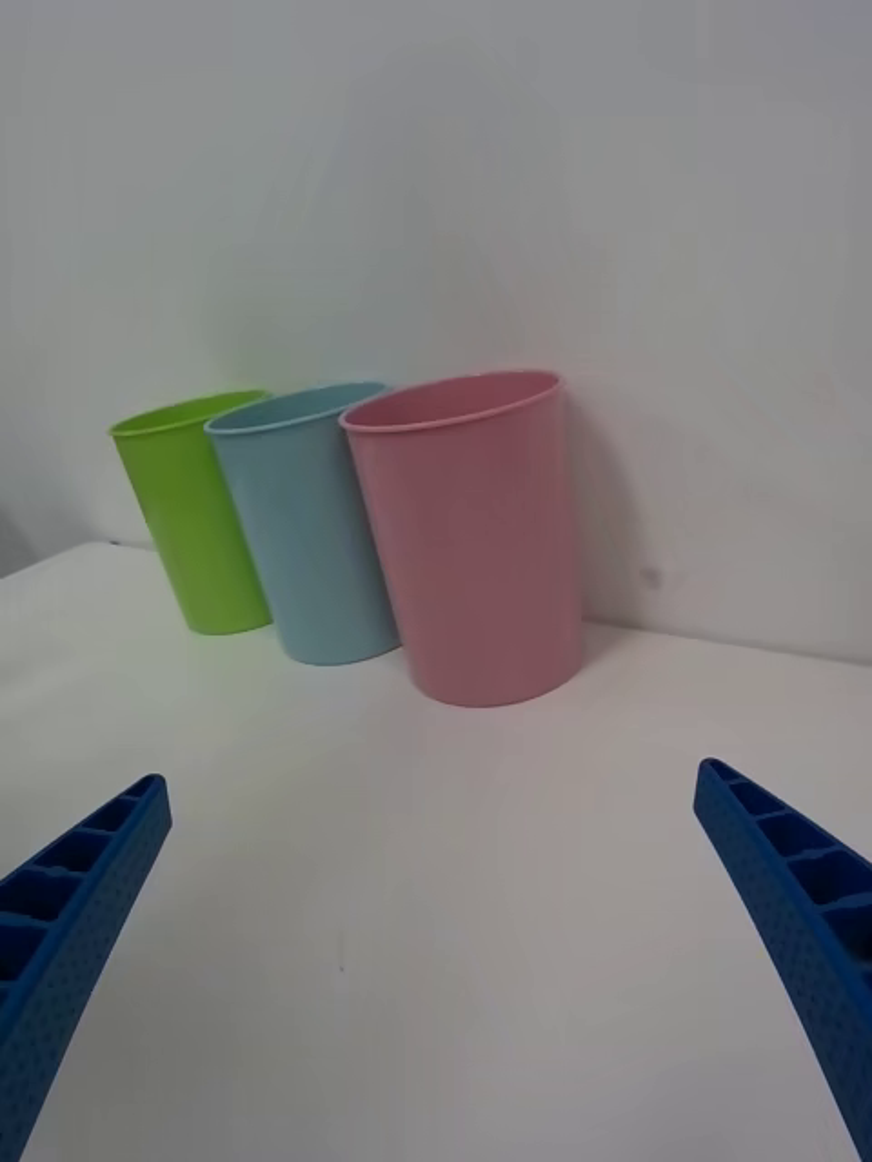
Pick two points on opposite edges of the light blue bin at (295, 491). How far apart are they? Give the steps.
Real size: about 26.5 cm
Opposite edges: (292, 395), (350, 661)
Size in pixels = sqrt((350 - 292)^2 + (661 - 395)^2) = 272 px
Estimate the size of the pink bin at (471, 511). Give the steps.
Real size: about 26.8 cm
Opposite edges: (447, 380), (501, 704)
Size in pixels = sqrt((501 - 447)^2 + (704 - 380)^2) = 328 px
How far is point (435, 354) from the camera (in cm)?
61.7
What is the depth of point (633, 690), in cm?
53.0
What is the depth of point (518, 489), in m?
0.479
